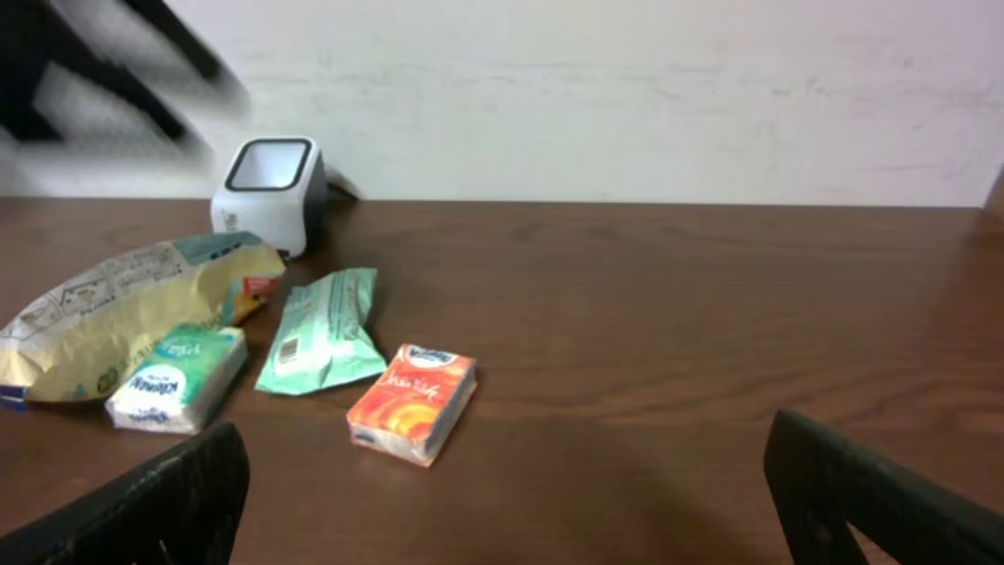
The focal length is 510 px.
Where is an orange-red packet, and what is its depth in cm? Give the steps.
Location: (402, 416)
Edges: (382, 451), (440, 352)
Size in the image = sqrt((440 - 382)^2 + (451 - 352)^2) = 115 px
Physical size: about 6.9 cm
Distance from the camera = focal length * physical size / size in the image = 510 * 6.9 / 115 = 30.6 cm
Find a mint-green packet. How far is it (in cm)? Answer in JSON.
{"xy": [322, 353], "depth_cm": 32.8}
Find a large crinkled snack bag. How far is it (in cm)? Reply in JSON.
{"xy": [79, 339], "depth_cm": 30.6}
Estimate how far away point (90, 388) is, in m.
0.307
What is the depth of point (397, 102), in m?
0.554
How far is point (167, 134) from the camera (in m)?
0.257
